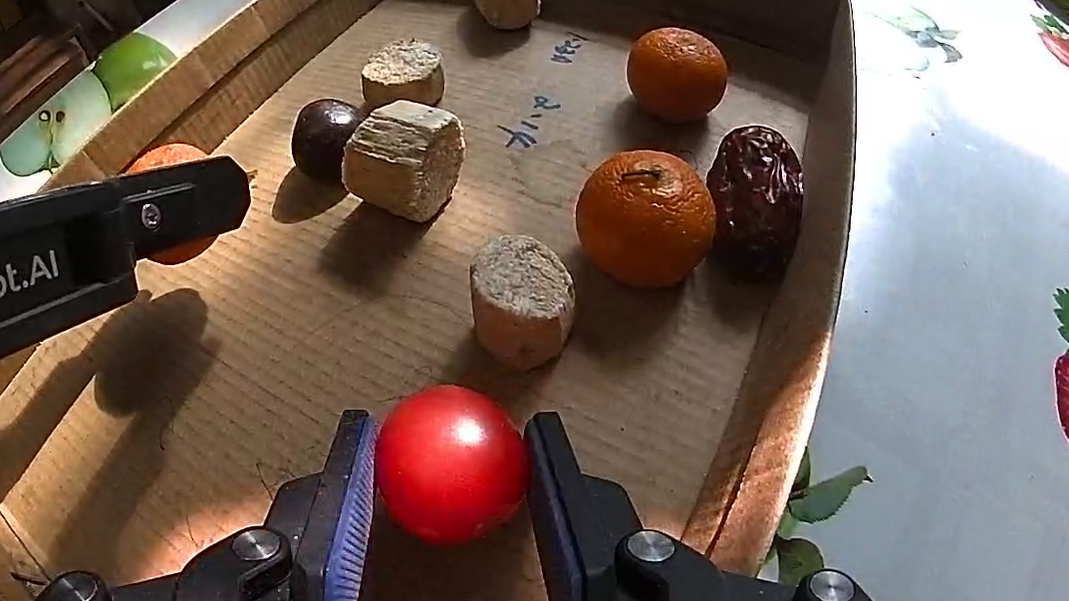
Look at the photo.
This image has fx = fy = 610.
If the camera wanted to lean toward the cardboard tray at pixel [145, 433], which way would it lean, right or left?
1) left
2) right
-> 1
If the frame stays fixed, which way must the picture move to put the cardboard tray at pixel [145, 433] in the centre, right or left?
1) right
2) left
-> 1
